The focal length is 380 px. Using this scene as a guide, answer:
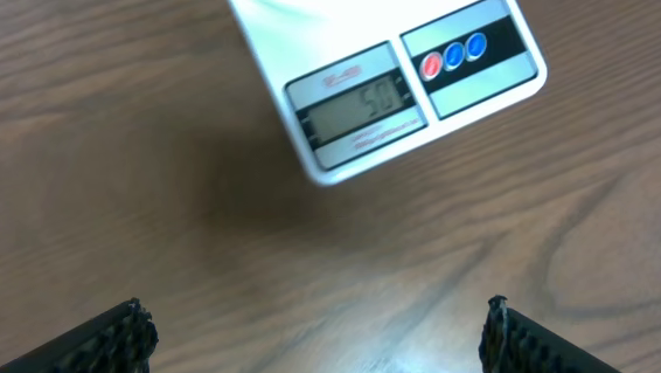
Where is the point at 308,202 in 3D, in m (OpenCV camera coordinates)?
(-0.013, 0.010, 0.223)

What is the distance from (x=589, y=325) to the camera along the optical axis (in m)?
0.211

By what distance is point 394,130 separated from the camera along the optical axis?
0.216 metres

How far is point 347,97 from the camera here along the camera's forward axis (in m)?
0.216

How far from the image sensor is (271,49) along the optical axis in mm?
217

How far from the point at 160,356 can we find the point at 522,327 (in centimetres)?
19.3

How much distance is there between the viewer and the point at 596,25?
0.805 ft

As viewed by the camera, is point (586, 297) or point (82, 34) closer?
point (586, 297)

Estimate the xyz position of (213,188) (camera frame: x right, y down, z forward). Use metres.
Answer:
(-0.070, 0.001, 0.224)

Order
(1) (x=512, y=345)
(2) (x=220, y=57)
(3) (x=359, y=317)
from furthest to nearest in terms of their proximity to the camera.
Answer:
(2) (x=220, y=57) > (3) (x=359, y=317) > (1) (x=512, y=345)

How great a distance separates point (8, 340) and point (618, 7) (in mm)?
421

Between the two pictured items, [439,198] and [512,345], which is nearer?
[512,345]

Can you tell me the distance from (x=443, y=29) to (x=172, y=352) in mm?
240

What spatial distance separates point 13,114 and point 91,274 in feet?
0.380

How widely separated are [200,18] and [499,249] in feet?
0.767

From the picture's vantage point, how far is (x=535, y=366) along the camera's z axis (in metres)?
0.082

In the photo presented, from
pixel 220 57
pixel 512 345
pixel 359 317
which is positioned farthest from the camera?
pixel 220 57

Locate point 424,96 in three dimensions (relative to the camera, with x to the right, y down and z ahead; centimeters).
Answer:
(5.3, -5.1, 21.9)

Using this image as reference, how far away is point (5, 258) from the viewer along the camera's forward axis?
0.708ft

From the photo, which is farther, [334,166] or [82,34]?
[82,34]

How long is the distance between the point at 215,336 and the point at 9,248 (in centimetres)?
13.4

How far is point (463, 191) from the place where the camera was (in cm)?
22.5

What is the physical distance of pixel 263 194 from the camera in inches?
8.81
